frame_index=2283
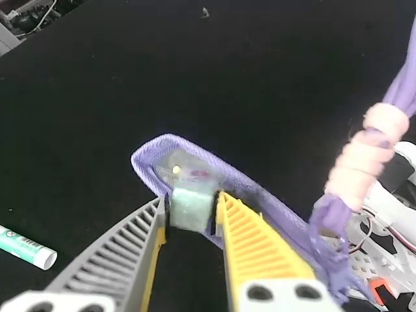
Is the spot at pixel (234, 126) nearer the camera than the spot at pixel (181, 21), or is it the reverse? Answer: The spot at pixel (234, 126)
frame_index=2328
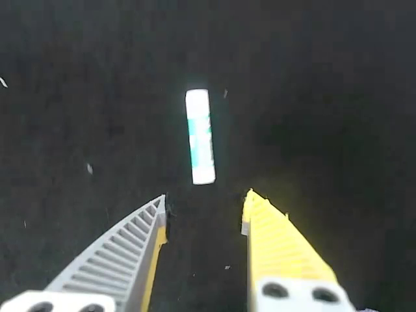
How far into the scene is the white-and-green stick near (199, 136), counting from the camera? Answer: 263 millimeters
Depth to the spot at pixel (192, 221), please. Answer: 270 millimeters
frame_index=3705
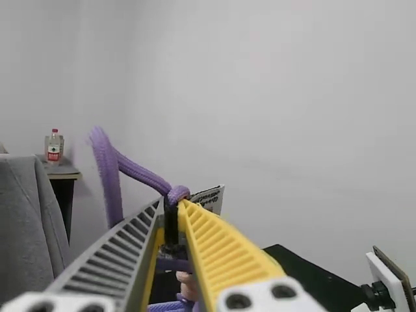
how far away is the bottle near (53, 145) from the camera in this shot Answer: 1823 millimeters
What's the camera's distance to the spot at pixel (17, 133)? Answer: 1766 millimeters
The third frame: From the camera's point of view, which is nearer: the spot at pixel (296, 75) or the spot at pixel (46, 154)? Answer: The spot at pixel (296, 75)
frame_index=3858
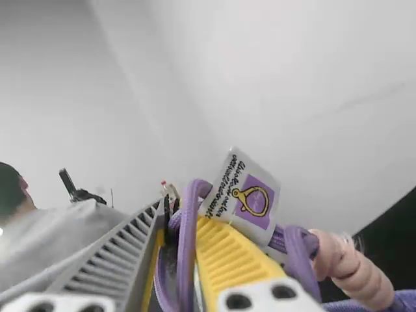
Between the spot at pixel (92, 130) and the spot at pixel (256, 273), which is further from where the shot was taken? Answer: The spot at pixel (92, 130)
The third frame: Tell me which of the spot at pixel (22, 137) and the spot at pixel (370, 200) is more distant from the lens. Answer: The spot at pixel (22, 137)
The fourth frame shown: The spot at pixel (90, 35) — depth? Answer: 1524 millimeters
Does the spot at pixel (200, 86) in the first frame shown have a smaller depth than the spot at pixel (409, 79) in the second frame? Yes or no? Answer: No
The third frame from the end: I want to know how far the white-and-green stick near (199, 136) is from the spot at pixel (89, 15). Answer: 141 millimeters
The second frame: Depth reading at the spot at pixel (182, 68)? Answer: 262 millimeters
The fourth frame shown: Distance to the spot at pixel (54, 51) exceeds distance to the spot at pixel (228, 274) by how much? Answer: 1430 millimeters
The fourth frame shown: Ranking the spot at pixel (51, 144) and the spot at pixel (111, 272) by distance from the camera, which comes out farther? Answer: The spot at pixel (51, 144)
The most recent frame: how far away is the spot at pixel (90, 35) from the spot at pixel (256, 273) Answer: 1680 millimeters
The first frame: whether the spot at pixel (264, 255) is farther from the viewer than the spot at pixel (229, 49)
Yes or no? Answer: No
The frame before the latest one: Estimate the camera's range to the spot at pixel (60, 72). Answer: 1793 millimeters
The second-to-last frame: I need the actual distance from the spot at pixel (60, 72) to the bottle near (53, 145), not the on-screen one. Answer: 446 millimeters
